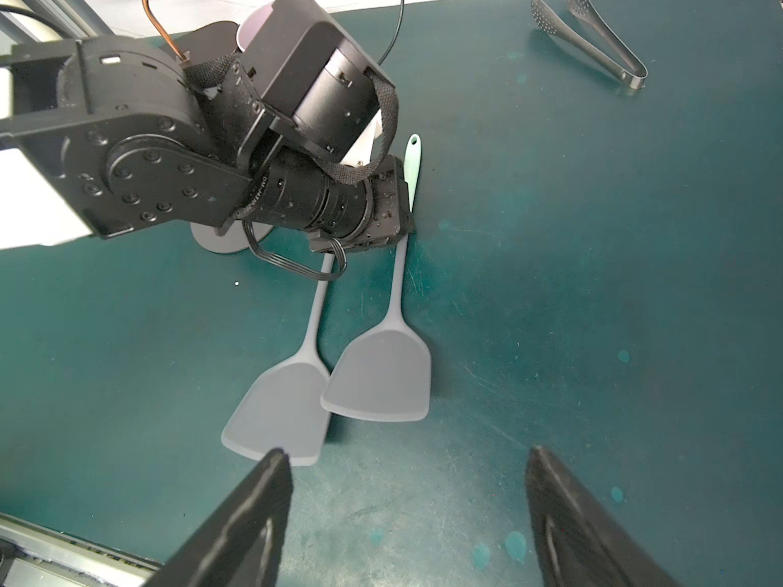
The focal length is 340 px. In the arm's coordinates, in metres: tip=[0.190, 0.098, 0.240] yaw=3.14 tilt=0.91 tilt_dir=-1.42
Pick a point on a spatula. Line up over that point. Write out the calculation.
Spatula: at (379, 378)
Spot straight below the gripper: (457, 450)
Error right in the image ≈ -0.062 m
Error up in the image ≈ 0.054 m
Image right, in the arm's axes = (cos(yaw), sin(yaw)) = (cos(3.14), sin(3.14)) = (-1.000, 0.002)
Image up, in the arm's axes = (-sin(yaw), cos(yaw)) = (-0.002, -1.000)
Move = error right × image right + error up × image up = -0.062 × (-1.000, 0.002) + 0.054 × (-0.002, -1.000) = (0.062, -0.054) m
Goal = tip + move = (0.190, 0.098) + (0.062, -0.054) = (0.252, 0.044) m
Distance to move = √(0.062² + (-0.054)²) = 0.082 m
Already lined up (within 0.02 m)? 0.082 ≥ 0.02, so no
